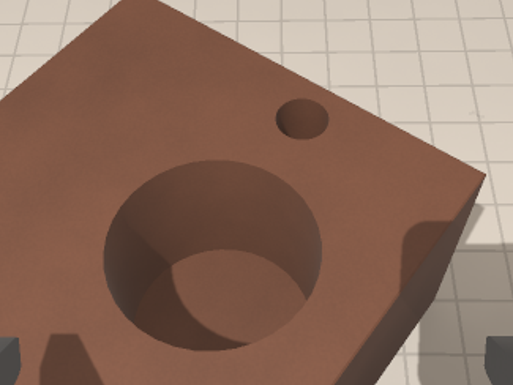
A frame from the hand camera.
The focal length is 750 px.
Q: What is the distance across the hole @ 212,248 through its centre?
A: ~5.3 cm
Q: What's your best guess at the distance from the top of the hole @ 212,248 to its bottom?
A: ~4.7 cm
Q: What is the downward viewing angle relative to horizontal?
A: ~56 deg
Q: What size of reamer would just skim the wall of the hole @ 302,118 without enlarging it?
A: ~1.4 cm
